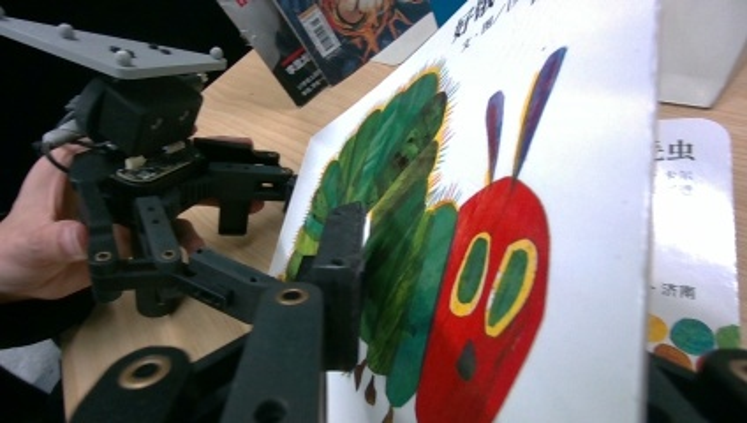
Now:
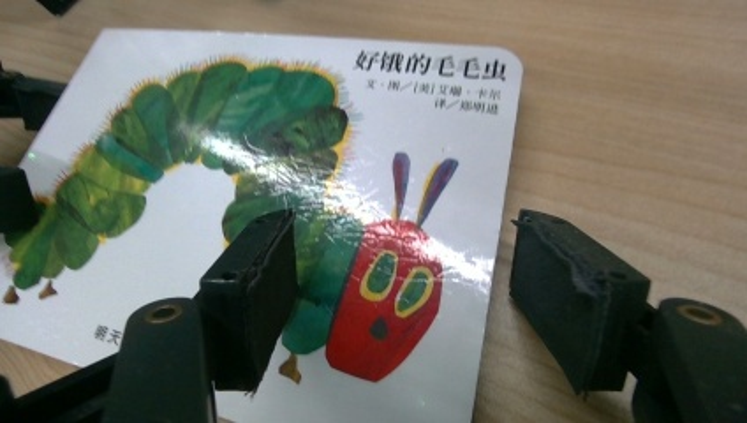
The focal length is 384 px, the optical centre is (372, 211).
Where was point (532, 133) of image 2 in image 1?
out of view
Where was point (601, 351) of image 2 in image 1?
out of view
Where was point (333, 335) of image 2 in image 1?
moved
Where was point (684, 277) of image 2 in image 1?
out of view
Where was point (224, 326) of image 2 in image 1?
on the gripper
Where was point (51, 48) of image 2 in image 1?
[291, 130]
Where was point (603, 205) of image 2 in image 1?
out of view
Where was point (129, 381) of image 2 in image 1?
on the gripper
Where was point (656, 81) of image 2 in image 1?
out of view
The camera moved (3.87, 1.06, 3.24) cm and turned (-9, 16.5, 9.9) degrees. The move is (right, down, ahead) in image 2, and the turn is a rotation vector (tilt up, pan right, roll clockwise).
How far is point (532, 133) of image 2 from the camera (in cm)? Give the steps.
In image 1: out of view, so can't triangulate
Depth ≈ 12.7 cm
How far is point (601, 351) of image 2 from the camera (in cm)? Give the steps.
In image 1: out of view, so can't triangulate
Depth ≈ 6.3 cm
